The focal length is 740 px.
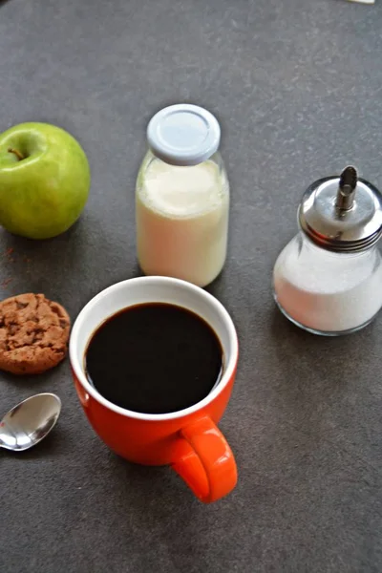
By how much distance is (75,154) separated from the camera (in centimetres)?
82

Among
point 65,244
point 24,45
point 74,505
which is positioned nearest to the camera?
point 74,505

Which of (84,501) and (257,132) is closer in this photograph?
(84,501)

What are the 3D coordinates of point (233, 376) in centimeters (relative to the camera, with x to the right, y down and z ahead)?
(4, 8, 62)

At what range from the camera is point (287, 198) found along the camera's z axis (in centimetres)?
87

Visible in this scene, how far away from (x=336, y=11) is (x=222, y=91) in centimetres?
23

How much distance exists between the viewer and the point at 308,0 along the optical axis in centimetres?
107

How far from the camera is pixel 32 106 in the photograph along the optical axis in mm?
950

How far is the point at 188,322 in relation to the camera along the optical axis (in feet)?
2.23

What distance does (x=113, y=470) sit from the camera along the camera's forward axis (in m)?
0.69

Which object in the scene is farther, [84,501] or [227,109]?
[227,109]

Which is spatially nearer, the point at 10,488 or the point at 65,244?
the point at 10,488

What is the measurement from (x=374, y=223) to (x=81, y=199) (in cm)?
33

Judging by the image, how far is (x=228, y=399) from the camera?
2.19 feet

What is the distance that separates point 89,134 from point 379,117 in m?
0.37

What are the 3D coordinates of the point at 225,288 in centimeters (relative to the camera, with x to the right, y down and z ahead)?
(4, 0, 81)

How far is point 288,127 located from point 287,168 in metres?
0.07

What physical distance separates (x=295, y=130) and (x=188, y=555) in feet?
1.77

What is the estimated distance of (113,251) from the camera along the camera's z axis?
835 millimetres

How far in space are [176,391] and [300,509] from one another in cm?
16

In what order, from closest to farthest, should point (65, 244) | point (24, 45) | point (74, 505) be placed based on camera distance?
point (74, 505), point (65, 244), point (24, 45)

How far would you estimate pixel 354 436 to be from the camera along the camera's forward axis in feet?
2.34

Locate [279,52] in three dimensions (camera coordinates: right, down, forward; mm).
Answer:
(121, -322, 1014)
